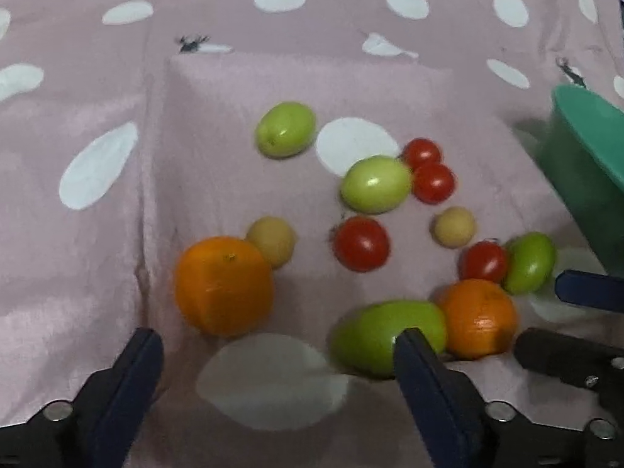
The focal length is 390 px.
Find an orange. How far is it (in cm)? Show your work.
Position in the image: (224, 290)
Edge pixels: (223, 236), (223, 336)
Span in pixels = 336 - 236 = 100 px
Physical span: about 4.4 cm
Distance = focal length * physical span / span in pixels = 390 * 4.4 / 100 = 17.2 cm
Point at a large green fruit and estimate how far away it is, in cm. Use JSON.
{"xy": [531, 253], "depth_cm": 19.8}
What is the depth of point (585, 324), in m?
0.171
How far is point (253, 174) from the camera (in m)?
0.254
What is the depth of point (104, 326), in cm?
15.2
